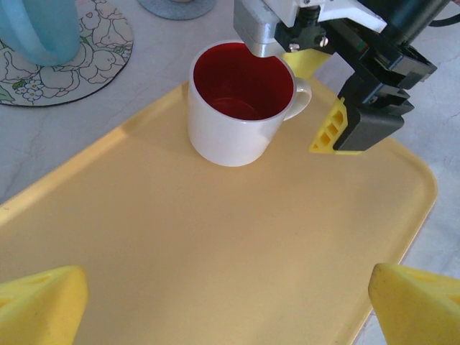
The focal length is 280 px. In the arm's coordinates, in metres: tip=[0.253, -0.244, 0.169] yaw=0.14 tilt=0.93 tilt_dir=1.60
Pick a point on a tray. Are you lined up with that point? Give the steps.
Tray: at (198, 251)
Where the gripper would land if it went straight down: (199, 301)
Gap right in the picture: about -0.003 m
Gap up in the picture: about 0.039 m
Picture right, in the arm's axes = (cos(yaw), sin(yaw)) = (cos(0.14), sin(0.14)) = (0.990, 0.140)
Picture up, in the arm's axes = (-sin(yaw), cos(yaw)) = (-0.140, 0.990)
Move = gap right * picture right + gap up * picture up = -0.003 * (0.990, 0.140) + 0.039 * (-0.140, 0.990) = (-0.008, 0.038) m
Target = tip + move = (0.253, -0.244) + (-0.008, 0.038) = (0.245, -0.206) m
Length of the move = sqrt((-0.008)^2 + 0.038^2) = 0.039 m
Lined up (within 0.02 m)? 0.039 >= 0.02, so no
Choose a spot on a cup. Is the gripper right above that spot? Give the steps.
Cup: at (243, 93)
Where the gripper would land if it went straight down: (199, 301)
Gap right in the picture: about 0.035 m
Gap up in the picture: about 0.192 m
Picture right, in the arm's axes = (cos(yaw), sin(yaw)) = (cos(0.14), sin(0.14)) = (0.990, 0.140)
Picture up, in the arm's axes = (-sin(yaw), cos(yaw)) = (-0.140, 0.990)
Move = gap right * picture right + gap up * picture up = 0.035 * (0.990, 0.140) + 0.192 * (-0.140, 0.990) = (0.008, 0.195) m
Target = tip + move = (0.253, -0.244) + (0.008, 0.195) = (0.261, -0.049) m
Length of the move = sqrt(0.008^2 + 0.195^2) = 0.195 m
Lined up (within 0.02 m)? 0.195 >= 0.02, so no
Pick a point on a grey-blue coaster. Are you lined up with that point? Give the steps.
Grey-blue coaster: at (165, 12)
Where the gripper would land if it went straight down: (199, 301)
Gap right in the picture: about -0.055 m
Gap up in the picture: about 0.327 m
Picture right, in the arm's axes = (cos(yaw), sin(yaw)) = (cos(0.14), sin(0.14)) = (0.990, 0.140)
Picture up, in the arm's axes = (-sin(yaw), cos(yaw)) = (-0.140, 0.990)
Move = gap right * picture right + gap up * picture up = -0.055 * (0.990, 0.140) + 0.327 * (-0.140, 0.990) = (-0.100, 0.316) m
Target = tip + move = (0.253, -0.244) + (-0.100, 0.316) = (0.153, 0.072) m
Length of the move = sqrt((-0.100)^2 + 0.316^2) = 0.331 m
Lined up (within 0.02 m)? 0.331 >= 0.02, so no
